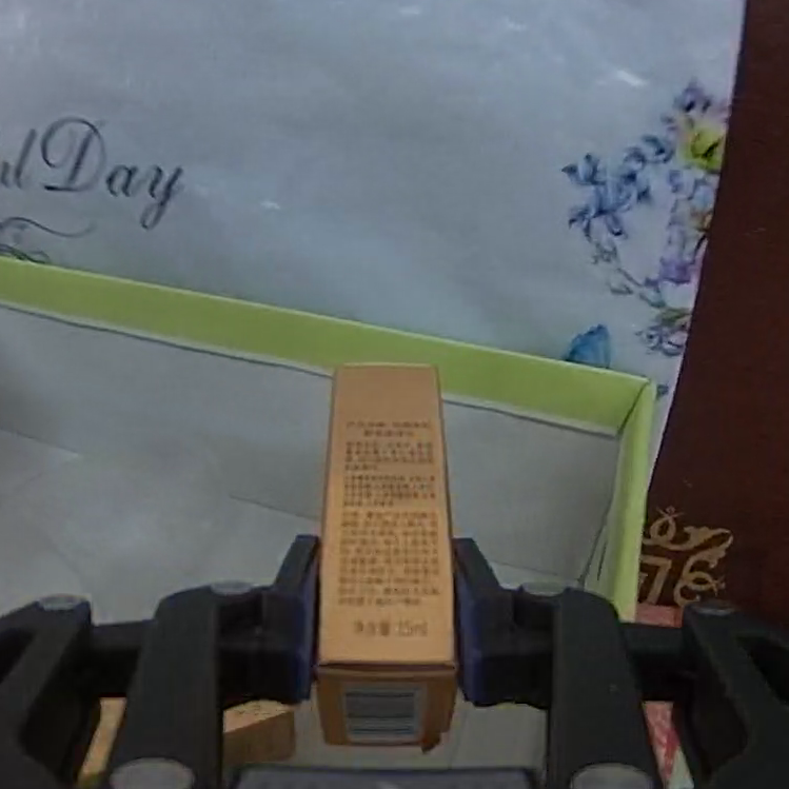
Input: Determine whether the brown box at 387,559 is wider than 0.37 inches. (yes/no)
Output: yes
Input: The green box at 18,332 and the brown box at 387,559: which is further from the camera?
Output: the green box
Input: Give the 3D distance separating the green box at 18,332 and the brown box at 387,559. Use inches. A rough figure will do.
Output: about 8 inches
